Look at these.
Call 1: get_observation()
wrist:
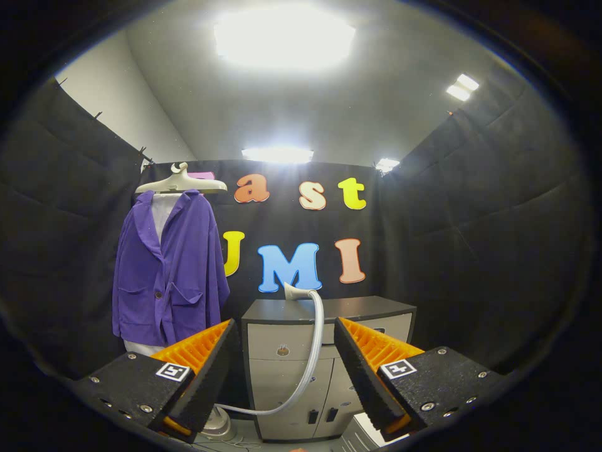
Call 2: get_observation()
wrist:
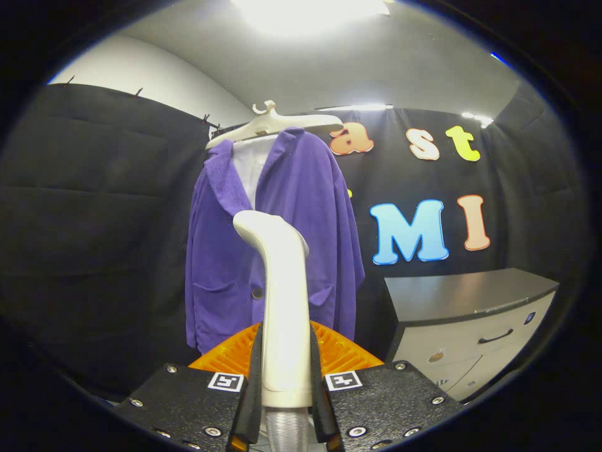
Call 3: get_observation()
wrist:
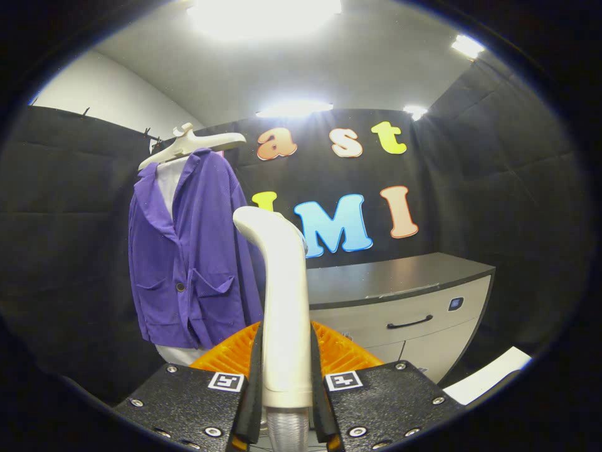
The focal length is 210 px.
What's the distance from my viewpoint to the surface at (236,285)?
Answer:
0.419 m.
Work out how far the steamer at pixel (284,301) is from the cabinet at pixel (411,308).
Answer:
0.375 m.
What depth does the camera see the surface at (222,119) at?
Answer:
2.896 m.
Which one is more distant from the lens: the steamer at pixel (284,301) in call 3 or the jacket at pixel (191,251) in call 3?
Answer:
The jacket.
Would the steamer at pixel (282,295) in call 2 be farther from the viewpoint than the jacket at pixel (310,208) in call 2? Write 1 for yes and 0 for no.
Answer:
0
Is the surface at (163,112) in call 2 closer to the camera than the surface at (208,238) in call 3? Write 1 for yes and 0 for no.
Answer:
0
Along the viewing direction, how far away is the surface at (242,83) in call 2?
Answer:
2.058 m.
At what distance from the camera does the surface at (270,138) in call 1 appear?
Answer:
3.049 m.
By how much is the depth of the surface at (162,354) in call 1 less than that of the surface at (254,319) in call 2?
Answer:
0.260 m.
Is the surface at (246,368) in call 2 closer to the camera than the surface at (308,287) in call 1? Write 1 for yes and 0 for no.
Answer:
1
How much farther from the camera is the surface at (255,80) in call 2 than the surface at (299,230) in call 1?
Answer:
0.813 m.
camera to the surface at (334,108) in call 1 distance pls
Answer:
2.330 m.
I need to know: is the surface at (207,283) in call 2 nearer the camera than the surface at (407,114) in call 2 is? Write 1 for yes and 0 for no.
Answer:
1
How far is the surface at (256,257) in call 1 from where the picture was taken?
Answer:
1.144 m.
